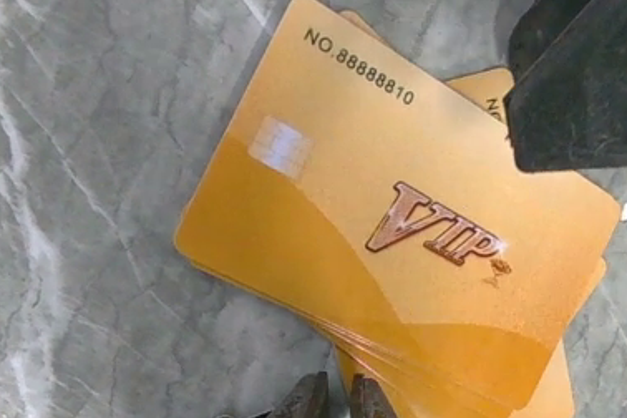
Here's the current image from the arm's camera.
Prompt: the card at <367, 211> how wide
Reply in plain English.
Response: Something like 5.5 centimetres.

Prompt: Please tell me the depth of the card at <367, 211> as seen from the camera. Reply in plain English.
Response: It's 14.6 centimetres away.

